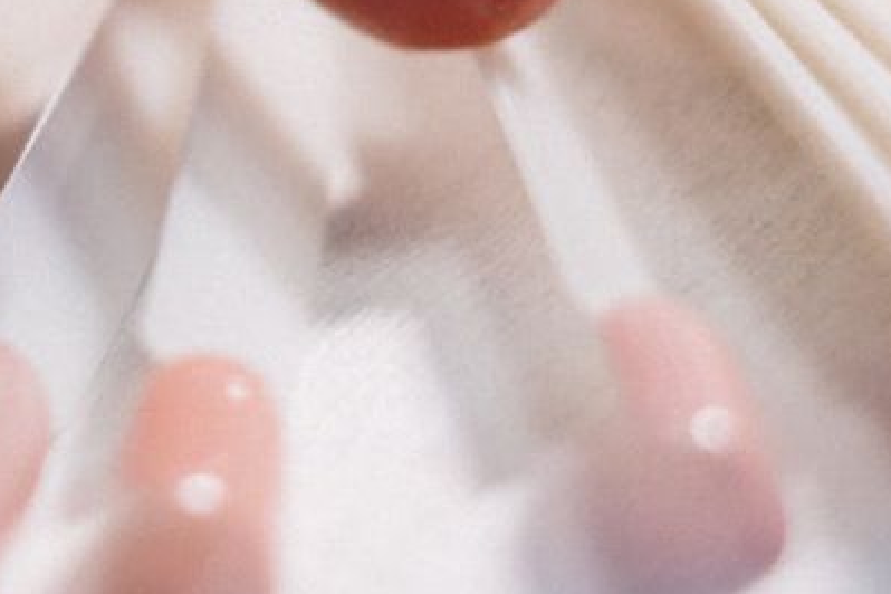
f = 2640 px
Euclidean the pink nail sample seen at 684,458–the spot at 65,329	4.7 centimetres
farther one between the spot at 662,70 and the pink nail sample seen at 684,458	the spot at 662,70
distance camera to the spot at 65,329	19.8 centimetres
